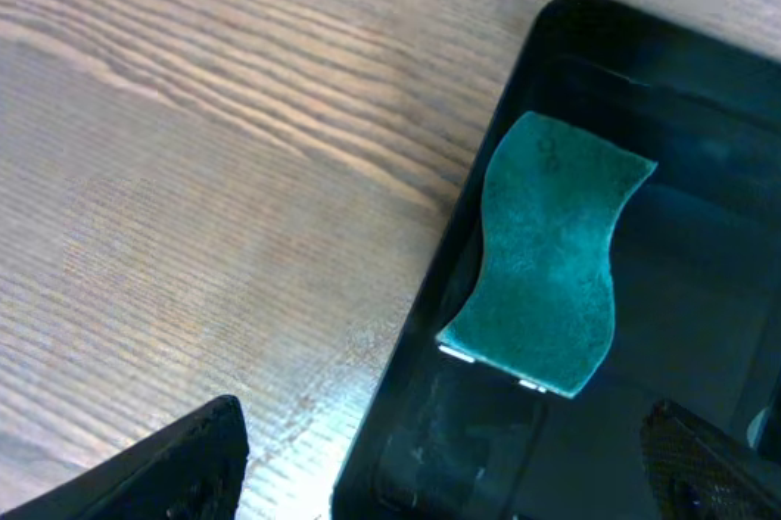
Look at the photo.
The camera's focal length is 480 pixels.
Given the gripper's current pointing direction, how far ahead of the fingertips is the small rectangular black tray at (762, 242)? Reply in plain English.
To be level with the small rectangular black tray at (762, 242), the gripper must still advance 146 mm.
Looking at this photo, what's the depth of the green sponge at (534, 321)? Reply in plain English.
The camera depth at the green sponge at (534, 321) is 209 mm.
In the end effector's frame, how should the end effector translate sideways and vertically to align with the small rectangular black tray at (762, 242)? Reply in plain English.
In the end effector's frame, pointing the fingers straight at the small rectangular black tray at (762, 242) calls for a shift of 160 mm right and 27 mm down.
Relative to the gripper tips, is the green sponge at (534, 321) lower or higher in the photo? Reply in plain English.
In the photo, the green sponge at (534, 321) appears higher than the gripper tips.
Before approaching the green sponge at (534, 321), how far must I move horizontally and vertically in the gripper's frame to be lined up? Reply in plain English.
Aligning the claw with the green sponge at (534, 321) in the gripper's own frame takes 40 mm right and 46 mm down.
